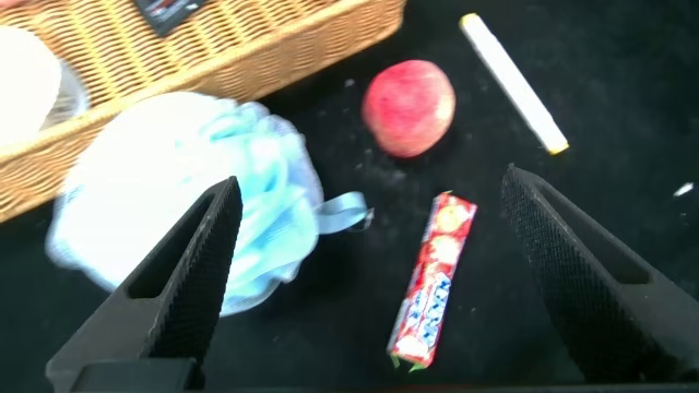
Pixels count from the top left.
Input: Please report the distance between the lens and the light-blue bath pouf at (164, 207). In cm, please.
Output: 17.8 centimetres
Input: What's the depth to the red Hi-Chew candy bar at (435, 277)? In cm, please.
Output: 26.0 centimetres
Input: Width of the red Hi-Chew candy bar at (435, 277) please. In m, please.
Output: 0.029 metres
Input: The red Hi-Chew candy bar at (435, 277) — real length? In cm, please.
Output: 12.7 centimetres
